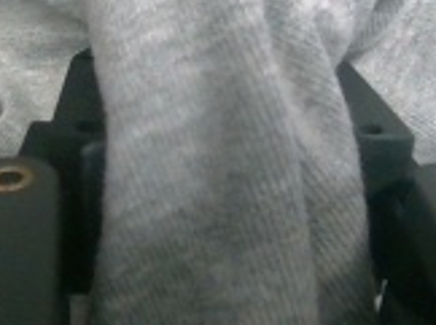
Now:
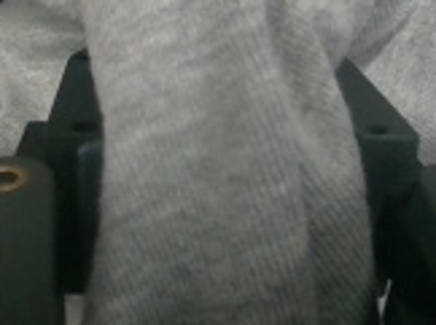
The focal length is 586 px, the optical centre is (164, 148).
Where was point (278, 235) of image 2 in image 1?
moved
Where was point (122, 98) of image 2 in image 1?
moved
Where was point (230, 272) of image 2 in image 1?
moved
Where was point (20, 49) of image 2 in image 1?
moved
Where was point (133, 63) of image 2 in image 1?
moved
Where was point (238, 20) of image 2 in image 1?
moved
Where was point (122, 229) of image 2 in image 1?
moved
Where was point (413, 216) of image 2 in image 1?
on the gripper
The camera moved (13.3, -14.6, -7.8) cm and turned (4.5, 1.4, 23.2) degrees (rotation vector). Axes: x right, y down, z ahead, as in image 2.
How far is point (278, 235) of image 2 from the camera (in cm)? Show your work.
Same point in image 1: it moved, so can't triangulate
Estimated depth ≈ 6.8 cm
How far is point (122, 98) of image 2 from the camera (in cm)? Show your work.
Same point in image 1: it moved, so can't triangulate
Estimated depth ≈ 7.1 cm
